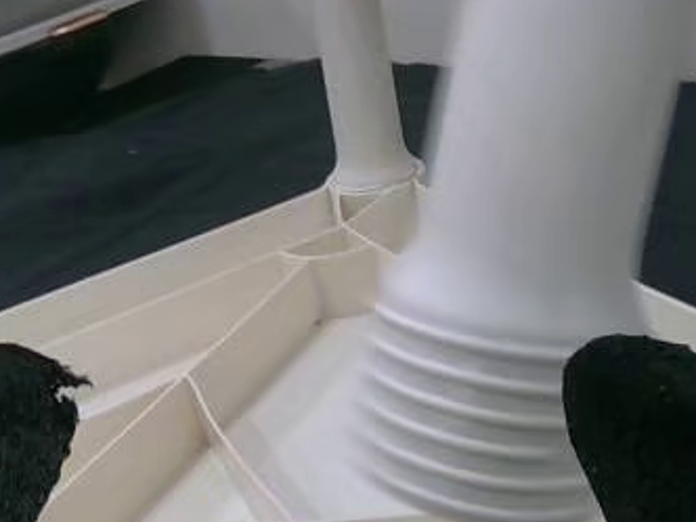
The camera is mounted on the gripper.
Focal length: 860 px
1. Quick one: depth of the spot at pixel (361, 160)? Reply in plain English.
Relative to the camera, the spot at pixel (361, 160) sits at a depth of 402 millimetres.
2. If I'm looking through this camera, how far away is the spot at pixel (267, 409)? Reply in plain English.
From where the picture was taken, the spot at pixel (267, 409) is about 296 millimetres away.
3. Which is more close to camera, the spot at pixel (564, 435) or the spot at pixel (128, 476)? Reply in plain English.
When the spot at pixel (564, 435) and the spot at pixel (128, 476) are compared by distance to the camera, the closer is the spot at pixel (564, 435).
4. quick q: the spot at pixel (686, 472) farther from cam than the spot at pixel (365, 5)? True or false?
False.
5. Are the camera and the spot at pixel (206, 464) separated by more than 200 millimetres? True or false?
True.
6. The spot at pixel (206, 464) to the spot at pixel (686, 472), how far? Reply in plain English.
distance from the spot at pixel (206, 464) to the spot at pixel (686, 472) is roughly 211 millimetres
